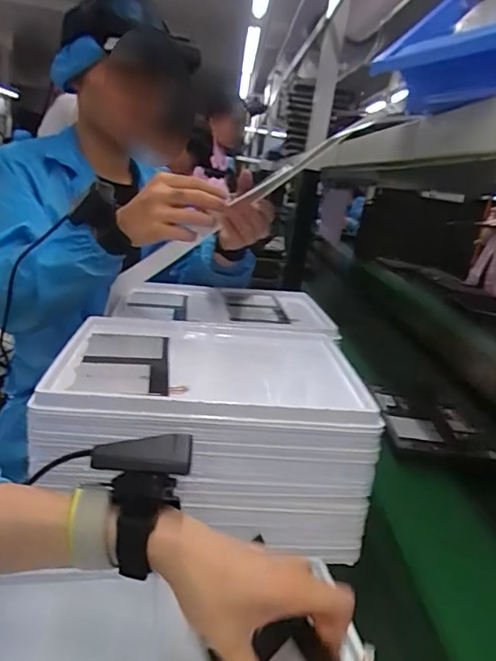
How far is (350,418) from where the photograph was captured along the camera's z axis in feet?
1.619

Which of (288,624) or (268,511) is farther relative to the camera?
(268,511)

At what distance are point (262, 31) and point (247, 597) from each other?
274.2 centimetres

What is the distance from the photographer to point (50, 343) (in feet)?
3.029

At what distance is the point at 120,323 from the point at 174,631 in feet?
1.218

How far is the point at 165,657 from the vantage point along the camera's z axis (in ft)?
1.367

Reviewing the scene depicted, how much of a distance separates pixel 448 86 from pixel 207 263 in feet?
1.568

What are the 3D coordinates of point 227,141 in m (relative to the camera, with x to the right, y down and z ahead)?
(-0.080, -0.735, 2.050)

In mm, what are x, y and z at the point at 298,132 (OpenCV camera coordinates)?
(233, -913, 2440)

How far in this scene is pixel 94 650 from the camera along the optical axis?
0.419 meters

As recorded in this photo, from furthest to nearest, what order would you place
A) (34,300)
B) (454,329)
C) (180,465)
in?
(454,329) → (34,300) → (180,465)

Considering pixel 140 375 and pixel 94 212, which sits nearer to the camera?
pixel 140 375

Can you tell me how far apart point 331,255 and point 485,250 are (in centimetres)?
71.3

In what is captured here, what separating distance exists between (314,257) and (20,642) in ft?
8.083

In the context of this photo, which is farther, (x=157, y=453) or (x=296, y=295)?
(x=296, y=295)

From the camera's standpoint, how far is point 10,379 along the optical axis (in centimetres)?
97.1

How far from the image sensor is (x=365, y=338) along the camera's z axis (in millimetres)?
1830

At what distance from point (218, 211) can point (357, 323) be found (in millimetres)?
1231

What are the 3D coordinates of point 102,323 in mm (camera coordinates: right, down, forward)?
(-185, -9, 675)

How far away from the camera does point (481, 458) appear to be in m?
0.762

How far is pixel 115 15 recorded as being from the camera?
0.795m

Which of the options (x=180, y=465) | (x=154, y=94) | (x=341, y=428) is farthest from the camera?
(x=154, y=94)

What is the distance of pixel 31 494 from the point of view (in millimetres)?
379
